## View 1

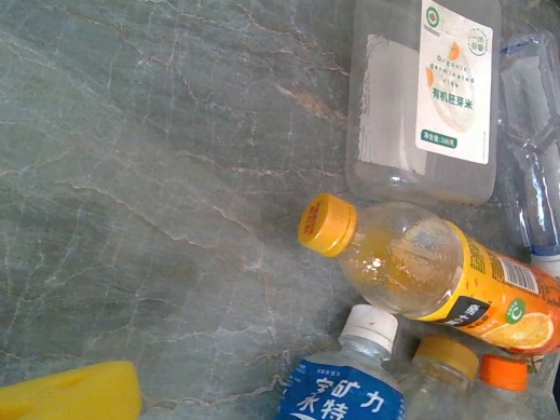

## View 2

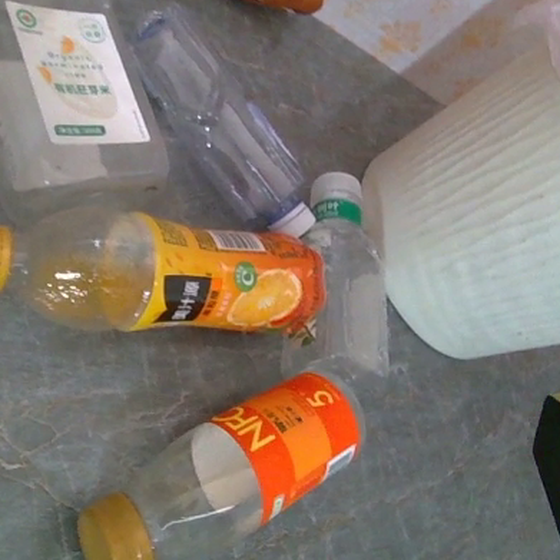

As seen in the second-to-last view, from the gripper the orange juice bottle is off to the right.
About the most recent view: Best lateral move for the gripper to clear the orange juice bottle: right.
